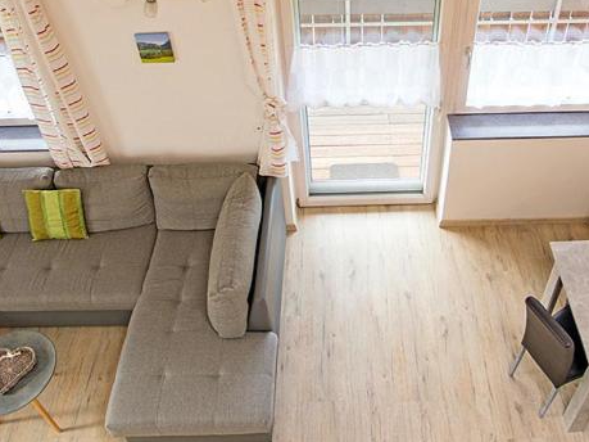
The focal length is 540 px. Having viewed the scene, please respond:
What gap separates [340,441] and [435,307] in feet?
3.41

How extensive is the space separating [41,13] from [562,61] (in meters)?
3.15

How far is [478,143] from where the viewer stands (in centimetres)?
344

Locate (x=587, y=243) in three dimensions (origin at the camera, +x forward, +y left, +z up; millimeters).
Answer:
(2960, -1682, -124)

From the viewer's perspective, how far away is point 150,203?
374 centimetres

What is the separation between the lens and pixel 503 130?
3471 millimetres

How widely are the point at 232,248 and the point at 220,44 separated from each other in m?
1.21

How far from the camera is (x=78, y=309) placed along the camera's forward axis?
354 cm

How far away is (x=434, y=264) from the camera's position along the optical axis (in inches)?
151

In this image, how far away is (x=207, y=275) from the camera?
3.46 metres

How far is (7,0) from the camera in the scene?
2941 mm

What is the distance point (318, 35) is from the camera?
3269 mm

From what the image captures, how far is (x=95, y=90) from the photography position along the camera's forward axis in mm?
3494

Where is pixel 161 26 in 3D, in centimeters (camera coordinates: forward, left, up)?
(312, 76, 114)

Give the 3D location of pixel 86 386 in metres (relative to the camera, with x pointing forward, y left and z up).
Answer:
(3.48, 1.19, -0.94)

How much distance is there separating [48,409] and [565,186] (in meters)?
3.59

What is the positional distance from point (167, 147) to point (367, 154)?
5.00 feet

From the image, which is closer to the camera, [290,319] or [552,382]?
[552,382]

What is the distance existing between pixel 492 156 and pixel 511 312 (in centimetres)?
103

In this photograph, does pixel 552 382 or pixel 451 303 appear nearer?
pixel 552 382

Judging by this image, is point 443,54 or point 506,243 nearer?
point 443,54
